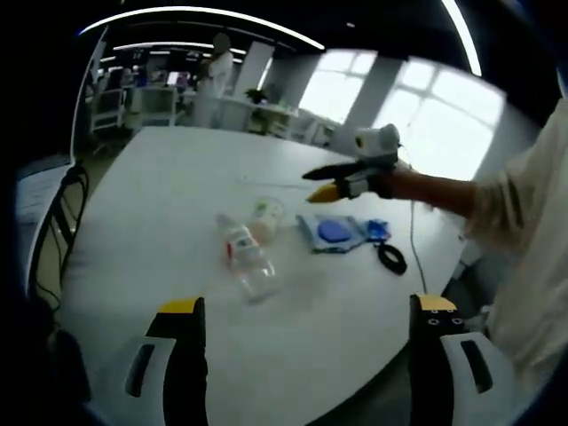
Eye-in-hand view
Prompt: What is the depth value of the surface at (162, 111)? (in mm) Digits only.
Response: 1372

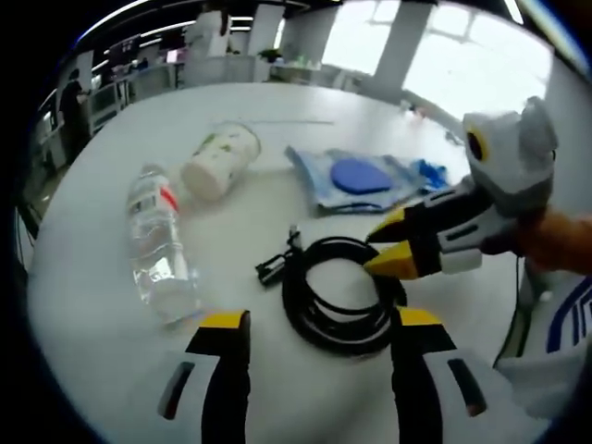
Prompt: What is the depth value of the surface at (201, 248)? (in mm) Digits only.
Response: 158

